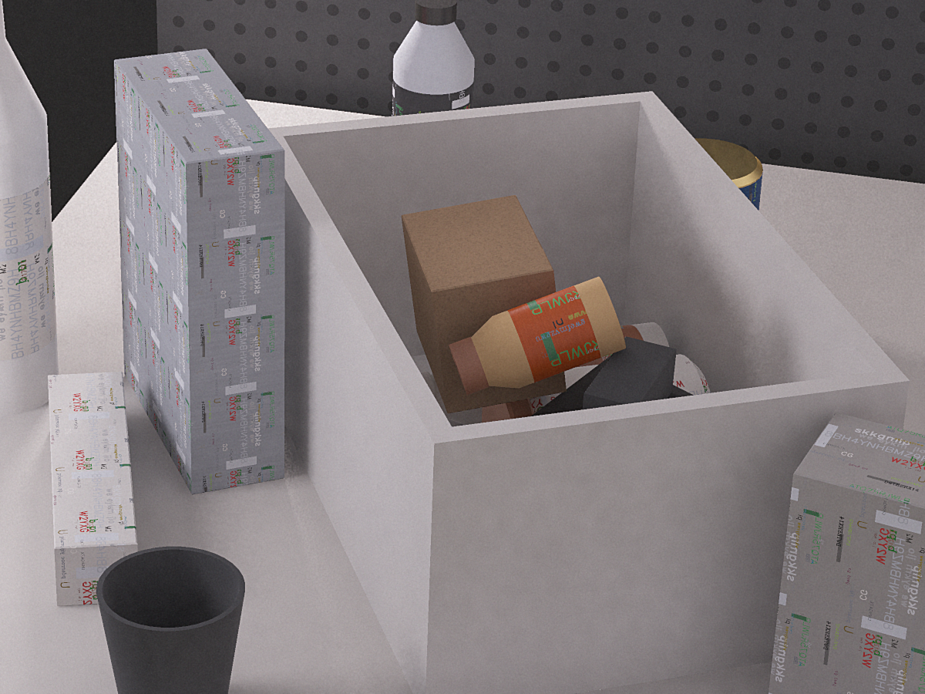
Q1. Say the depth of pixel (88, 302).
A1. 178 cm

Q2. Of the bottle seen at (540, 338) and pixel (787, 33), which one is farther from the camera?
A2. pixel (787, 33)

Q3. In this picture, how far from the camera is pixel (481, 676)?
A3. 140 cm

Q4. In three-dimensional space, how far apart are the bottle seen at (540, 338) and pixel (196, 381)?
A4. 22 cm

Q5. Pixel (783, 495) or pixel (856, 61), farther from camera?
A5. pixel (856, 61)

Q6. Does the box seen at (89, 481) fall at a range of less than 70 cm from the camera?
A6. no

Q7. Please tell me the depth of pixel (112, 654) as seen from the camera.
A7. 135 cm

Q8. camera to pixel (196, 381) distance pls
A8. 154 cm

